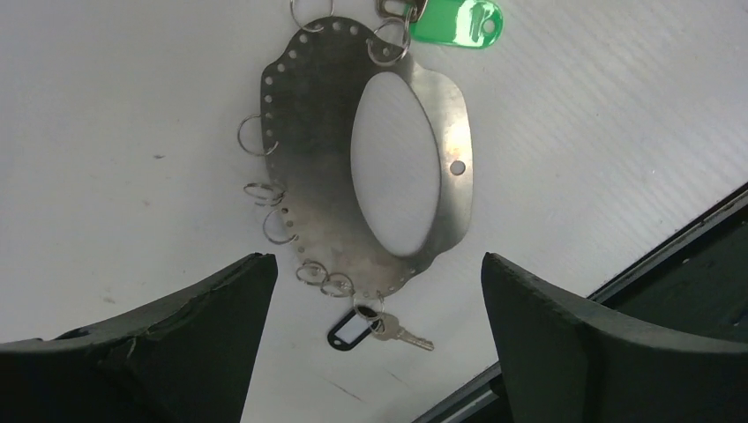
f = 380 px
In 'the silver key at pixel (391,330) is ___ the camera than the green key tag at pixel (458,22)', which phrase, closer to or farther from, would make the sentence right? Format: JSON -> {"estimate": "farther from"}
If the picture were mirrored top-to-bottom, would the silver key at pixel (391,330) then sit nearer the top edge than the green key tag at pixel (458,22)? Format: JSON -> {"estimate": "yes"}
If they were matching objects, which would take up fewer pixels in this wrist-camera shot, the silver key at pixel (391,330) or the green key tag at pixel (458,22)? Format: JSON -> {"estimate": "the silver key"}
If a loop walks image rows from top to bottom, which of the silver key at pixel (391,330) or the green key tag at pixel (458,22) does it hit last? Format: JSON -> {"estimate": "the silver key"}
